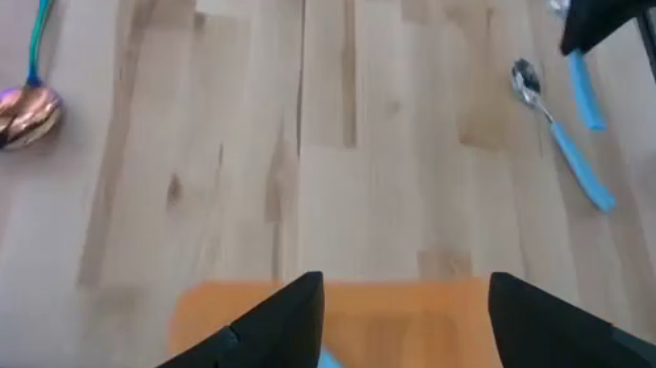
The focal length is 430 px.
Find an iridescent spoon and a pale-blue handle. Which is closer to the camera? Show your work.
Iridescent spoon: pixel (19, 118), depth ≈ 26.4 cm
Pale-blue handle: pixel (597, 192), depth ≈ 36.6 cm
Comparison: 26.4 < 36.6
Closer to the camera: iridescent spoon
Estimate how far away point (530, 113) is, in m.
0.38
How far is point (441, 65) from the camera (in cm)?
37.8
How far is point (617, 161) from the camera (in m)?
0.39
